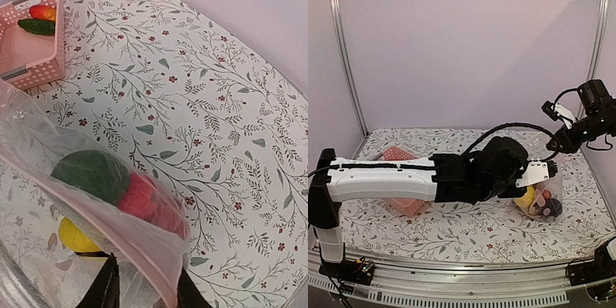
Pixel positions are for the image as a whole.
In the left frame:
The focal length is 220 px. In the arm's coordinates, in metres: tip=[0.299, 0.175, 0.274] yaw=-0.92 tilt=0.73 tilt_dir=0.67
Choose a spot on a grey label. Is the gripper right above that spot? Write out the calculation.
Grey label: at (13, 73)
Spot straight below the gripper: (144, 230)
Error right in the picture ≈ -0.243 m
Error up in the picture ≈ 0.275 m
Picture right, in the arm's axes = (cos(yaw), sin(yaw)) = (cos(-0.92), sin(-0.92)) = (0.606, -0.796)
Picture up, in the arm's axes = (-sin(yaw), cos(yaw)) = (0.796, 0.606)
Move = error right × picture right + error up × picture up = -0.243 × (0.606, -0.796) + 0.275 × (0.796, 0.606) = (0.072, 0.360) m
Target = tip + move = (0.299, 0.175) + (0.072, 0.360) = (0.371, 0.535) m
Distance to move = √(0.072² + 0.360²) = 0.367 m
Lined up (within 0.02 m)? 0.367 ≥ 0.02, so no
